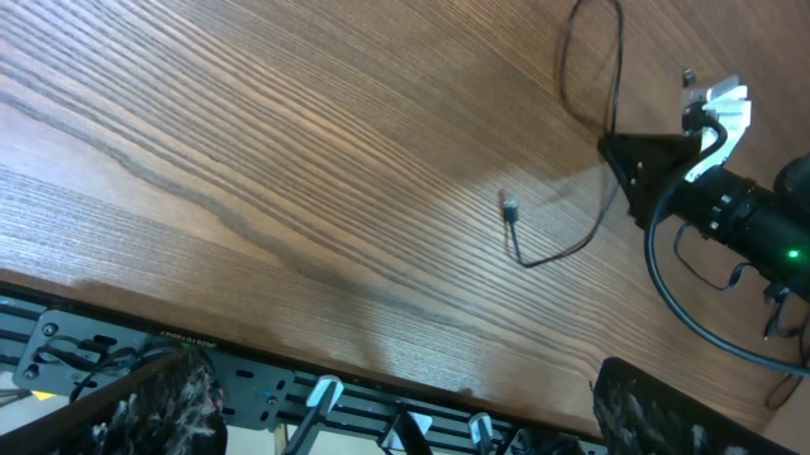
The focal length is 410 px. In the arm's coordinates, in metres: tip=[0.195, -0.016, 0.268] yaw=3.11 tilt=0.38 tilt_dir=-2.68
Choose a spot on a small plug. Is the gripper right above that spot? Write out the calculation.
Small plug: at (510, 201)
Going straight down, the gripper lands at: (295, 180)
Gap right in the image: about 0.219 m
Gap up in the image: about -0.033 m
Image right, in the arm's axes = (cos(yaw), sin(yaw)) = (cos(3.11), sin(3.11)) = (-1.000, 0.032)
Image up, in the arm's axes = (-sin(yaw), cos(yaw)) = (-0.032, -1.000)
Move = gap right * image right + gap up * image up = 0.219 * (-1.000, 0.032) + (-0.033) * (-0.032, -1.000) = (-0.218, 0.040) m
New position = tip + move = (0.195, -0.016) + (-0.218, 0.040) = (-0.023, 0.024) m
Length of the move = sqrt((-0.218)^2 + 0.040^2) = 0.222 m
Lined up (within 0.02 m)? 0.222 >= 0.02, so no
